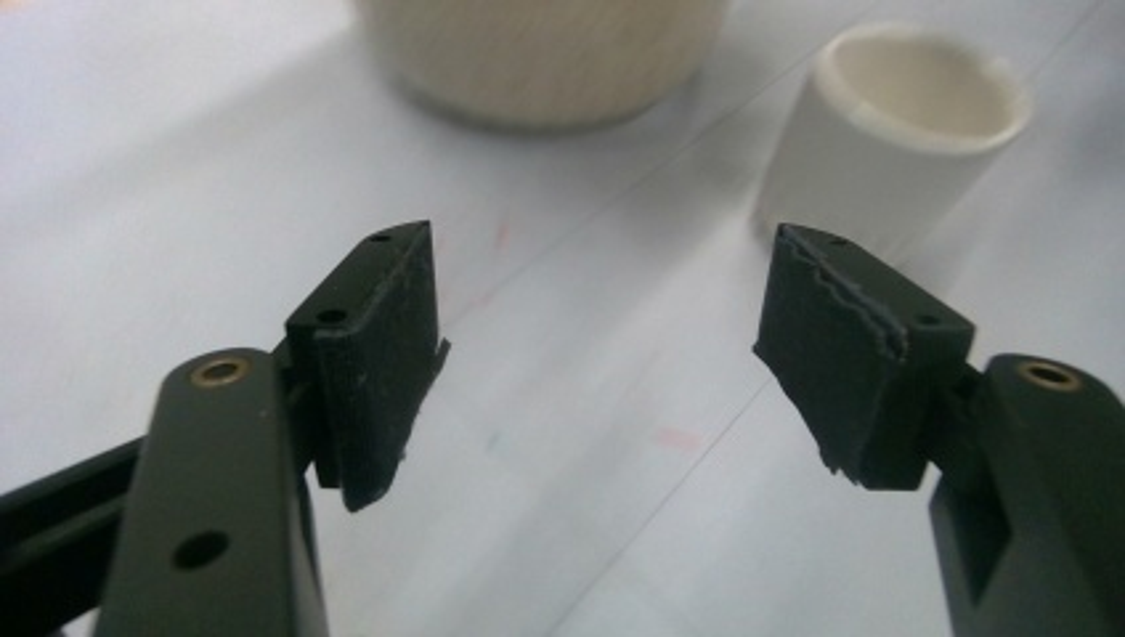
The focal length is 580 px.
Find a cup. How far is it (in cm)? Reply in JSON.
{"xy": [911, 110], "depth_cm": 20.7}
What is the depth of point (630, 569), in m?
0.162
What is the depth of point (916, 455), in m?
0.082
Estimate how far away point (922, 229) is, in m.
0.193
